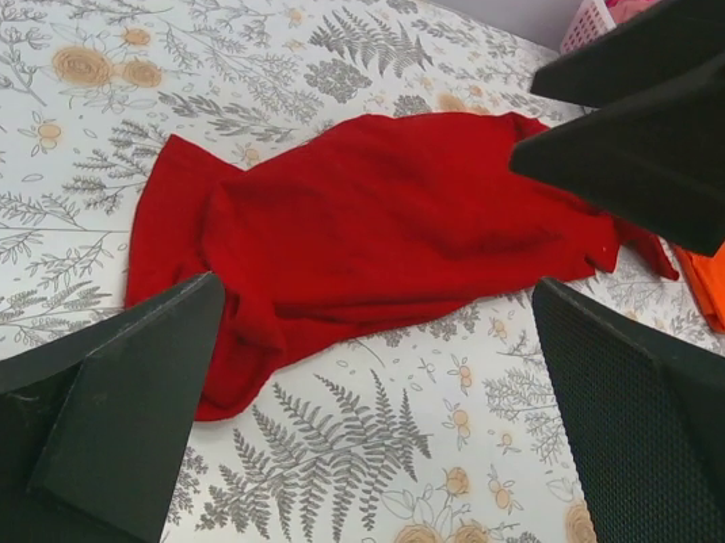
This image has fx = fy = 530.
Only counting the approach direction, the floral cloth at (125, 22) is forward of the fingertip plane by 12.5 in.
The depth of the red cloth at (386, 224) is 16.9 in.
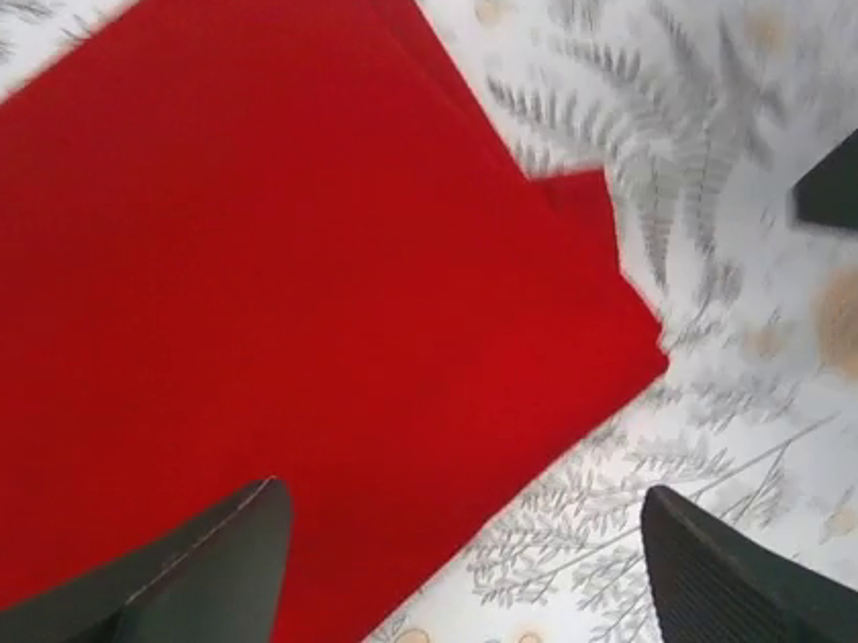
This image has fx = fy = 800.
Only counting the approach direction, the red cloth at (229, 256) is forward of the fingertip plane by 4.9 in.
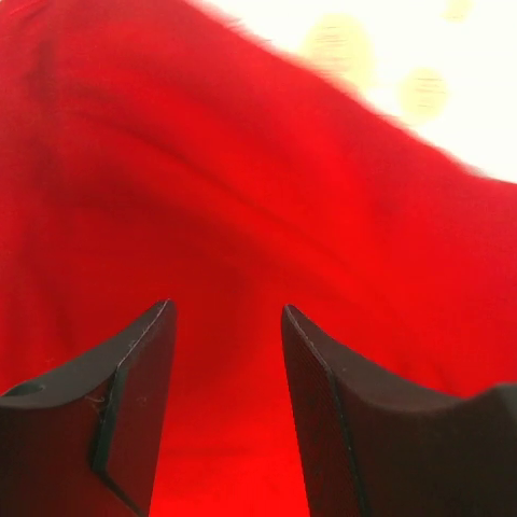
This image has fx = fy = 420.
Only counting the approach direction, the red cloth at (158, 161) is forward of the fingertip plane by 2.2 in.
